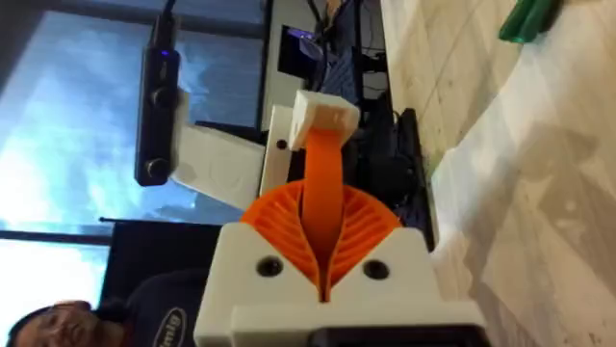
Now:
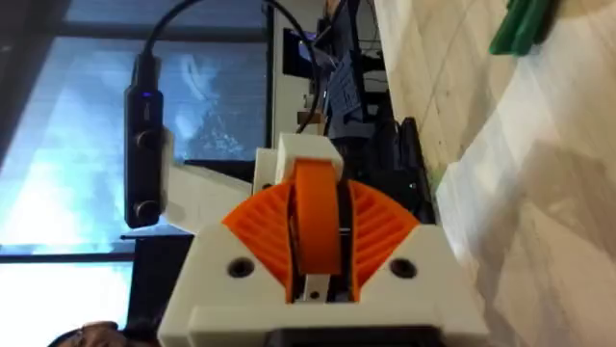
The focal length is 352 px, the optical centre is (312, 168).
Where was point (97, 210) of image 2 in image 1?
[75, 191]
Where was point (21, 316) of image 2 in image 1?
out of view
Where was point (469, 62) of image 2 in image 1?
[473, 53]
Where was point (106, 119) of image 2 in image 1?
[89, 101]
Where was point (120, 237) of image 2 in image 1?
[99, 219]
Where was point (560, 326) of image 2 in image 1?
[547, 289]
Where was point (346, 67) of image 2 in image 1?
[346, 64]
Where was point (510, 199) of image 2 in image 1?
[506, 177]
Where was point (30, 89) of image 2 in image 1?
[14, 62]
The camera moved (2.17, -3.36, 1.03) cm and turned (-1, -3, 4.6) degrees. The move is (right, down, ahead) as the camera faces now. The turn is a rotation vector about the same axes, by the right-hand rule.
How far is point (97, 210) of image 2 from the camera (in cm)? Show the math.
Same point in image 1: (75, 191)
Lens distortion: small
With the camera's turn undone = (75, 191) rotated by (1, 3, -4.6) degrees = (103, 202)
Parallax in y = 202 - 210 = -8 px, too small to triangulate
Estimated depth ~ 155.1 cm
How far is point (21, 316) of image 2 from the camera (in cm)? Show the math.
Same point in image 1: out of view, so can't triangulate
Estimated depth ~ 136.2 cm
